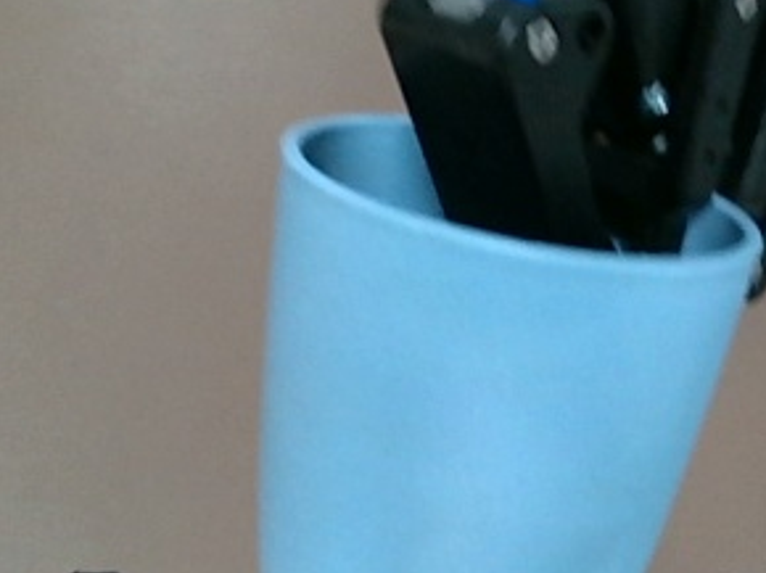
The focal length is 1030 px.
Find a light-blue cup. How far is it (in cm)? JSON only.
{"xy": [489, 402], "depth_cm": 17.7}
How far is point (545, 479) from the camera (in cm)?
18.4
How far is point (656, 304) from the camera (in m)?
0.175
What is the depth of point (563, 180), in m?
0.193
